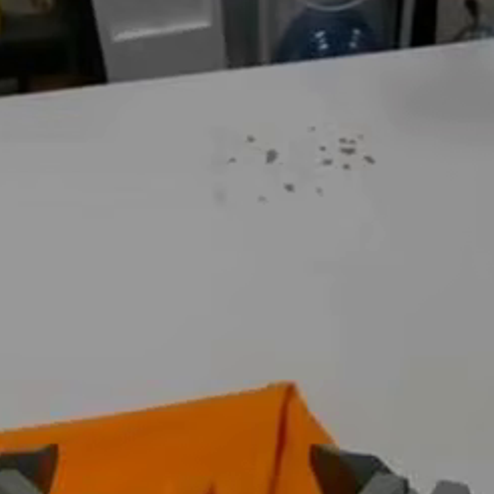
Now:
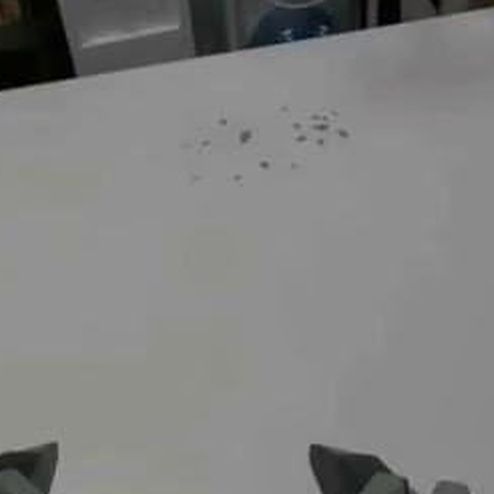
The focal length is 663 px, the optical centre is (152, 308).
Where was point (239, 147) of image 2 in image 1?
[266, 167]
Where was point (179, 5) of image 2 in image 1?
[212, 2]
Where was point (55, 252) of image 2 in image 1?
[78, 263]
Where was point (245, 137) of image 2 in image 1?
[272, 157]
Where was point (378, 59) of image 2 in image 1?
[410, 82]
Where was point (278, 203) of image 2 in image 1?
[301, 227]
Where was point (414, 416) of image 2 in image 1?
[425, 456]
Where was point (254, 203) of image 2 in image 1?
[277, 226]
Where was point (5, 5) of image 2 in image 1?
out of view
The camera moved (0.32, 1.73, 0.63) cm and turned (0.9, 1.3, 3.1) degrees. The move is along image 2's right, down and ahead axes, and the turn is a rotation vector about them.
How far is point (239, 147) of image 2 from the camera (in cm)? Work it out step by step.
In image 1: (266, 167)
Lens distortion: small
Corrected for the turn = (266, 167) rotated by (-0.9, -1.3, -3.1) degrees = (243, 173)
Parallax in y = 173 - 147 = 26 px
Pixels from centre = 173 - 308 = -135 px
Depth = (focal length · move down - pixels from centre · move ahead) / parallax = (663 · 1.73 - (-135) · 0.63) / 26 = (1146.99 - (-85.05)) / 26 = 1232.04 / 26 = 47.4 cm
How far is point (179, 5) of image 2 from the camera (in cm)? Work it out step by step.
In image 1: (212, 2)
Lens distortion: small
Corrected for the turn = (212, 2) rotated by (-0.9, -1.3, -3.1) degrees = (180, 13)
Parallax in y = 13 - 5 = 8 px, too small to triangulate
Estimated depth ≈ 152.3 cm
